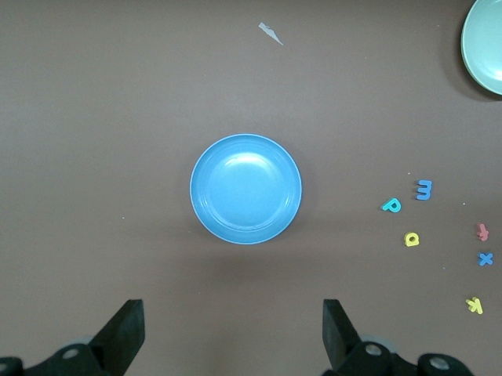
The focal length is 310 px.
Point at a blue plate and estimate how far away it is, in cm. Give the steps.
Position in the image: (208, 218)
Endpoints: (190, 189), (301, 189)
Size in the image = 301 - 190 = 111 px
True size ≈ 19.8 cm
Distance from the camera = focal length * true size / size in the image = 310 * 19.8 / 111 = 55.3 cm
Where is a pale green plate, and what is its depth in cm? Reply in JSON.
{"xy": [478, 47], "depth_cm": 53.1}
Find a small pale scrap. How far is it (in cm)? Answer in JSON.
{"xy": [271, 33], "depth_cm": 53.1}
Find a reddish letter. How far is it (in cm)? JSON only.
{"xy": [481, 232], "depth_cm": 56.9}
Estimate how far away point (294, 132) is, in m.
0.551
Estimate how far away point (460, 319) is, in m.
0.593
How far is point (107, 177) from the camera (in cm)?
55.9
